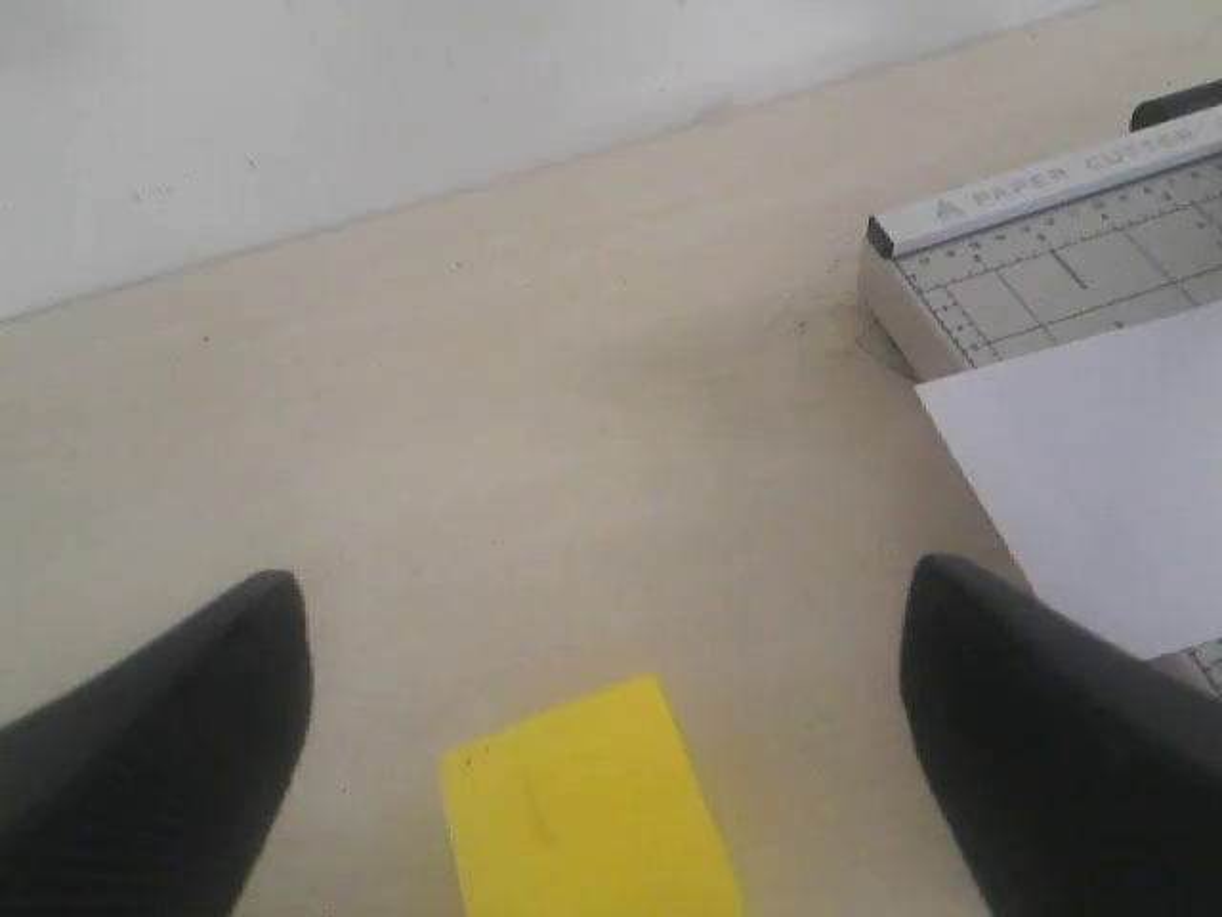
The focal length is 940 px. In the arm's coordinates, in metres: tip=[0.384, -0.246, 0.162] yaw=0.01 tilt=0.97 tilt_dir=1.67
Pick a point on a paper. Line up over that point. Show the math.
Paper: pixel (1083, 444)
Where the gripper would land: (677, 850)
Error right in the picture ~ 0.128 m
Error up in the picture ~ 0.120 m
Picture right, in the arm's axes = (cos(yaw), sin(yaw)) = (cos(0.01), sin(0.01)) = (1.000, 0.010)
Picture up, in the arm's axes = (-sin(yaw), cos(yaw)) = (-0.010, 1.000)
Move = error right * picture right + error up * picture up = 0.128 * (1.000, 0.010) + 0.120 * (-0.010, 1.000) = (0.127, 0.121) m
Target = tip + move = (0.384, -0.246) + (0.127, 0.121) = (0.511, -0.125) m
Distance to move = sqrt(0.127**2 + 0.121**2) = 0.175 m
Lined up before moving (within 0.02 m)? 0.175 >= 0.02, so no
